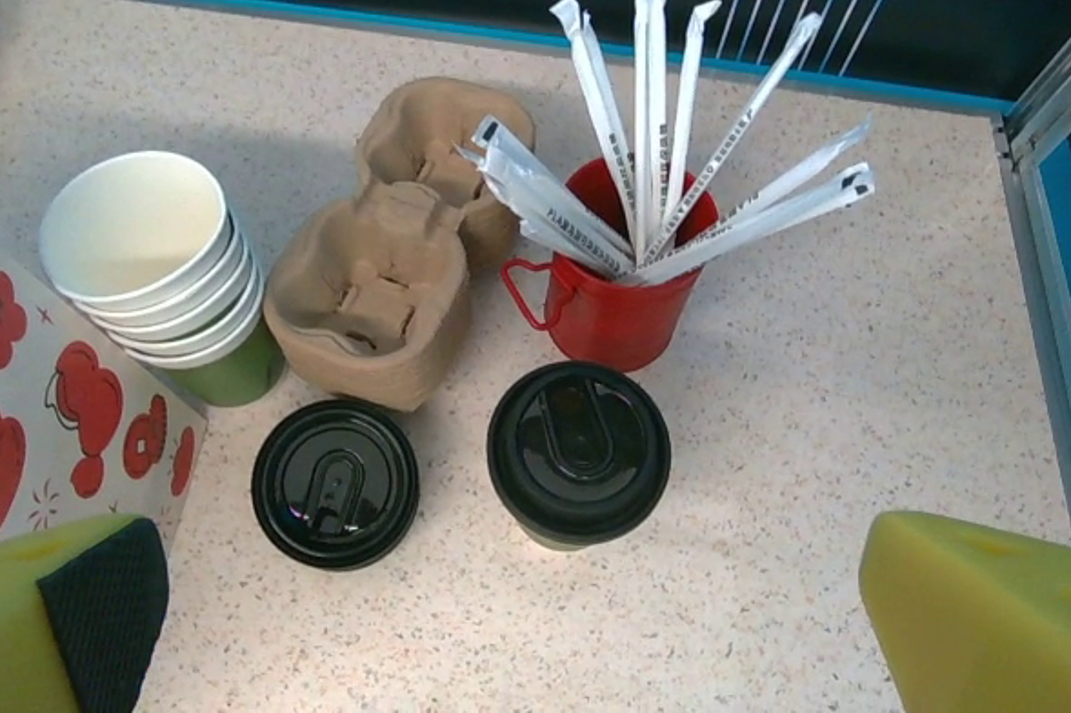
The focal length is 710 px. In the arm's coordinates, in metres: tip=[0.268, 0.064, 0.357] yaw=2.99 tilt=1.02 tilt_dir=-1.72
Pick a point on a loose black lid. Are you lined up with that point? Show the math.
Loose black lid: pixel (335, 482)
Where the gripper would land if it went straight down: (504, 686)
Gap right in the image ≈ -0.095 m
Gap up in the image ≈ 0.099 m
Image right, in the arm's axes = (cos(yaw), sin(yaw)) = (cos(2.99), sin(2.99)) = (-0.989, 0.151)
Image up, in the arm's axes = (-sin(yaw), cos(yaw)) = (-0.151, -0.989)
Move = gap right · image right + gap up · image up = -0.095 · (-0.989, 0.151) + 0.099 · (-0.151, -0.989) = (0.079, -0.112) m
Goal = tip + move = (0.268, 0.064) + (0.079, -0.112) = (0.347, -0.048) m
Length of the move = √(0.079² + (-0.112)²) = 0.137 m
Lined up (within 0.02 m)? 0.137 ≥ 0.02, so no
